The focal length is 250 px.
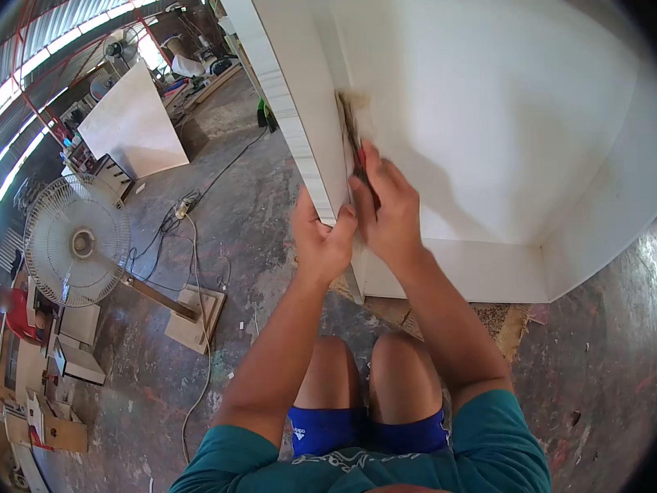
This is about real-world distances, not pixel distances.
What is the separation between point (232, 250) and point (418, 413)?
116.9 cm

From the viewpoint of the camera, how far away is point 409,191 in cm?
28.2

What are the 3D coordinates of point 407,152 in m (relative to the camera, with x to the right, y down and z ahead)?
(0.124, -0.144, 0.360)

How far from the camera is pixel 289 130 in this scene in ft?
0.55

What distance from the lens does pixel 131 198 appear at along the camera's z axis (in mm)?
2094

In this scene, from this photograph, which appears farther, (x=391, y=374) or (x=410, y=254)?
(x=391, y=374)

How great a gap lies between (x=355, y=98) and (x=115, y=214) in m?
0.81

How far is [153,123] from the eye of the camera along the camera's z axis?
5.302 feet

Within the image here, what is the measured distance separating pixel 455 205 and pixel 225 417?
0.53 meters

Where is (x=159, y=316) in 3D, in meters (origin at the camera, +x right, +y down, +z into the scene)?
(-1.029, 0.427, 1.251)

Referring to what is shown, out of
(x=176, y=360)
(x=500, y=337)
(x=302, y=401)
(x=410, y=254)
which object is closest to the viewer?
(x=410, y=254)

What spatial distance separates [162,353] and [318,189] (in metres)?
1.41

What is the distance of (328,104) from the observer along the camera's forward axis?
247 mm

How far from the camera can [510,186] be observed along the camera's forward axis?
0.35m

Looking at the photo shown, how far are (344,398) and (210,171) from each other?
6.141 feet

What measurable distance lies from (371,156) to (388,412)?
50.5cm

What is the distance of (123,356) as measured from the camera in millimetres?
1156

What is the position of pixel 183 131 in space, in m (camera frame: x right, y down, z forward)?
(-1.324, -1.081, 1.891)

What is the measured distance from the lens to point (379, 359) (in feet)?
1.70

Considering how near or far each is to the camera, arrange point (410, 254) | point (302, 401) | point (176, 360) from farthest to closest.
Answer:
point (176, 360), point (302, 401), point (410, 254)

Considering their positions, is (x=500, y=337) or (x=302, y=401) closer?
(x=500, y=337)

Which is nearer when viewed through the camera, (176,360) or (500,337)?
(500,337)

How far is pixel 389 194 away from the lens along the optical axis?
0.881 ft
